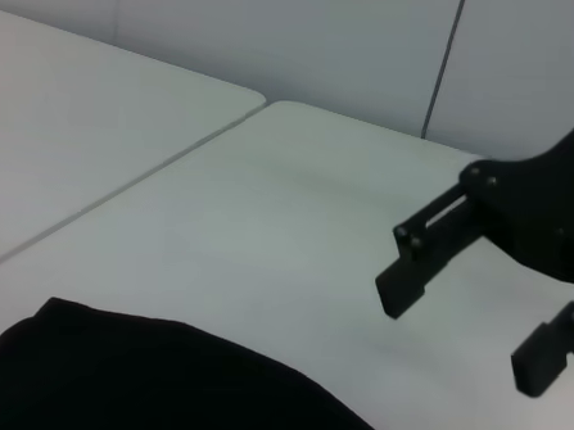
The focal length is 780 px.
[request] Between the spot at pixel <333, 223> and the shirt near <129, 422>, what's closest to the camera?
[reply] It's the shirt near <129, 422>.
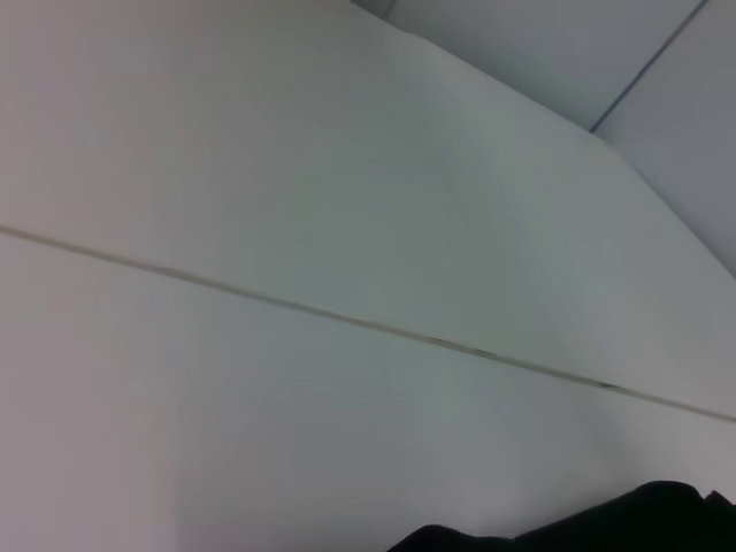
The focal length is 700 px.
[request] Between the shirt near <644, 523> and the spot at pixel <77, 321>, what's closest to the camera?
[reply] It's the spot at pixel <77, 321>.
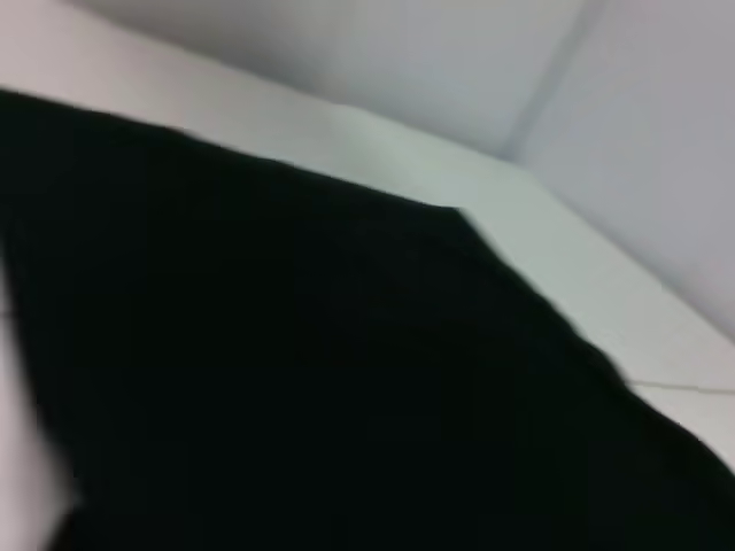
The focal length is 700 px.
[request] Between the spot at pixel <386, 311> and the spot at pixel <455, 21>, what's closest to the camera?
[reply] It's the spot at pixel <386, 311>.
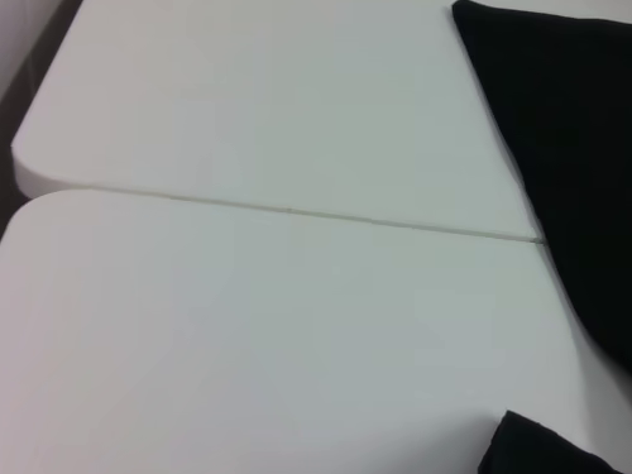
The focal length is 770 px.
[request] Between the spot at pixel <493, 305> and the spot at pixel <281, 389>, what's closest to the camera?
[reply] It's the spot at pixel <281, 389>.
